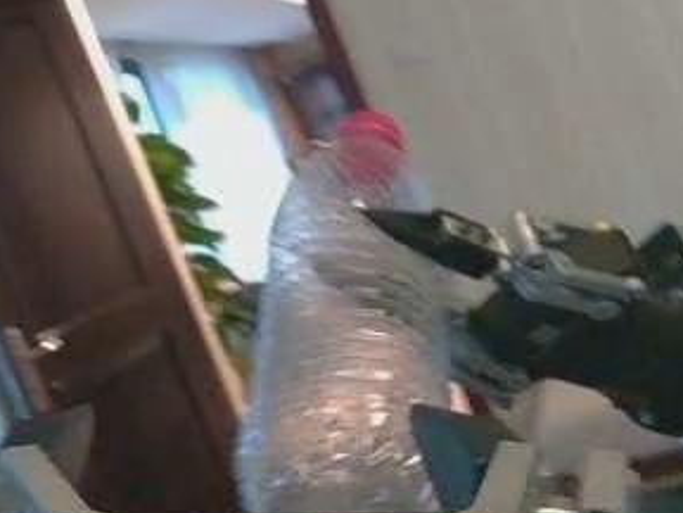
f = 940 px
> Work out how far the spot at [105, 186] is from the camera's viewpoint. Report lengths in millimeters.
2856 millimeters
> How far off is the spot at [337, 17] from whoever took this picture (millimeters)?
2708 millimeters
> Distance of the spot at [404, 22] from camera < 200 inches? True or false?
true
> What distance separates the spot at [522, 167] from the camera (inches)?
105.8 inches
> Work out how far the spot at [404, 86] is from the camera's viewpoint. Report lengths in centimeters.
270.9 centimeters
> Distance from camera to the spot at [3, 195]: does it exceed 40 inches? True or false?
true
